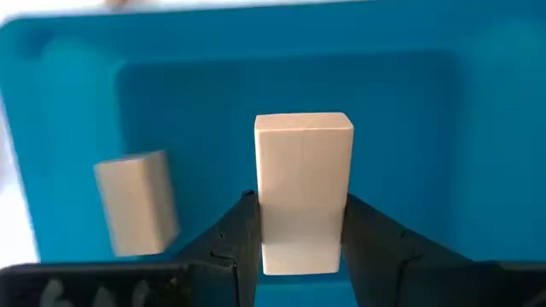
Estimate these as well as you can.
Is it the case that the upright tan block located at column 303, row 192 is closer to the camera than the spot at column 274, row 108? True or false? True.
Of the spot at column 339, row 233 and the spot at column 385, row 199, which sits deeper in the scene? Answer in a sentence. The spot at column 385, row 199 sits farther back.
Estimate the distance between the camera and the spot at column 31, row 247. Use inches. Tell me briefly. About 7.9 in.
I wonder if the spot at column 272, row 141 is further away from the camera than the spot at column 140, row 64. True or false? False.
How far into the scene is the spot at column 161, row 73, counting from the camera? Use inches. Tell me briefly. Approximately 7.0 in.
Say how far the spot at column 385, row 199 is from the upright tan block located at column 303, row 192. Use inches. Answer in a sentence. The distance is about 4.9 in.
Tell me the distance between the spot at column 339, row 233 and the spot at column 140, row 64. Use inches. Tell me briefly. approx 6.4 in
